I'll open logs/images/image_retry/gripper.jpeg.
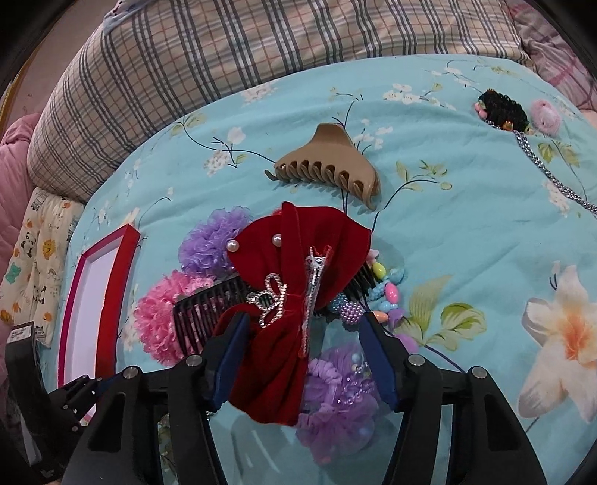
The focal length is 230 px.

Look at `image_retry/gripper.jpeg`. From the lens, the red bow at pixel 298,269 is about 11.6 centimetres away.
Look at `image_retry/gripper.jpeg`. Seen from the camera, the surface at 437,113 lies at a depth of 17.2 centimetres.
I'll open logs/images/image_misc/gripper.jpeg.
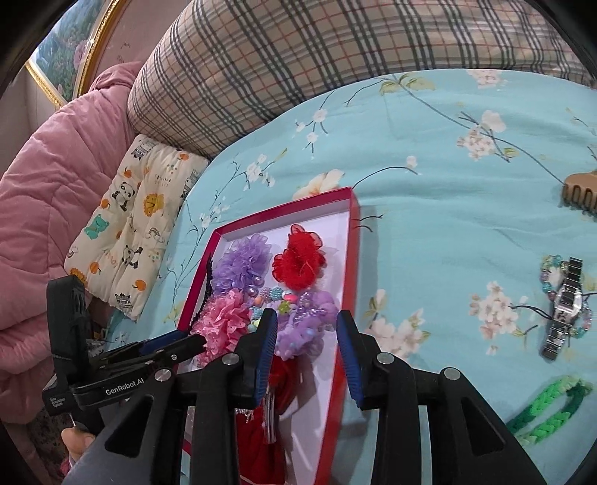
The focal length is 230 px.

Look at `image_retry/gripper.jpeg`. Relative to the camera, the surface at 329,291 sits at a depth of 11.9 centimetres.
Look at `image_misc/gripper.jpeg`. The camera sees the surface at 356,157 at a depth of 25.0 centimetres.
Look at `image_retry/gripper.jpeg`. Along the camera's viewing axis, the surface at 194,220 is 25.1 centimetres out.
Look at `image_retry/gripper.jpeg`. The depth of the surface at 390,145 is 18.2 centimetres.
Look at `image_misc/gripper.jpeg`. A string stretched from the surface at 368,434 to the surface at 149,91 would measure 69.1 centimetres.
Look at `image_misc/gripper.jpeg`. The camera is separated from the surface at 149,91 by 34.4 centimetres.
